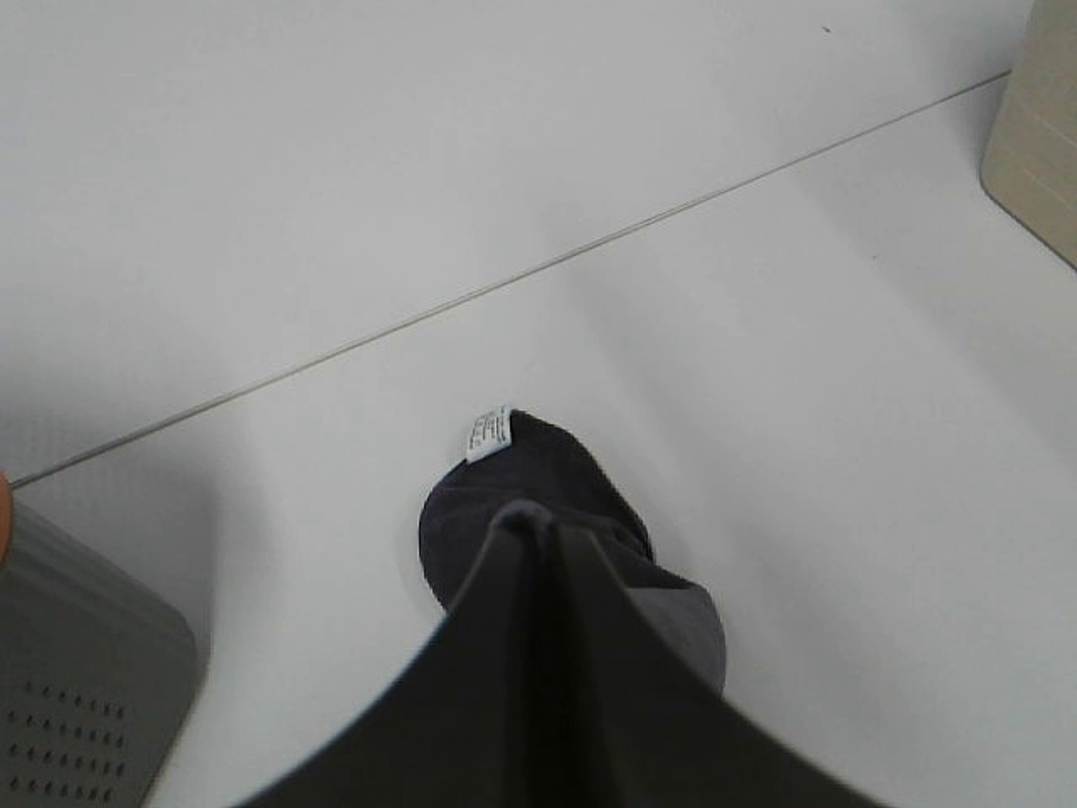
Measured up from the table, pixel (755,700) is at 0 mm.
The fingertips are 285 mm off the table.
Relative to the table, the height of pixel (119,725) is 52 mm.
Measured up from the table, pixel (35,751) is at 95 mm.
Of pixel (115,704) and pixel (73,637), pixel (73,637) is higher.
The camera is 404 mm above the table.
